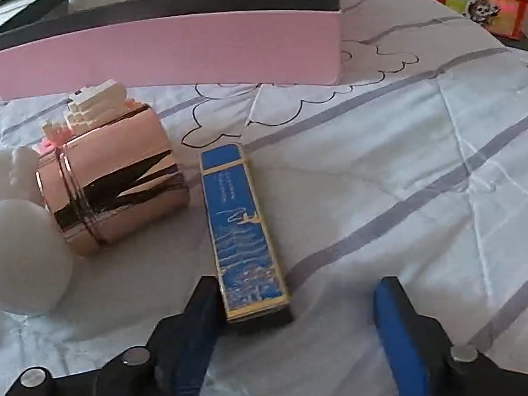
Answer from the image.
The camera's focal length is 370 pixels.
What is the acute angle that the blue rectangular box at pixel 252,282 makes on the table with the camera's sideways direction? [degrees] 77 deg
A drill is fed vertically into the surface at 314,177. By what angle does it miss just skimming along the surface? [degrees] 90 deg
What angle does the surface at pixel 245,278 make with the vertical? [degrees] 88 deg
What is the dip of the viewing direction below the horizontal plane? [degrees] 48 deg
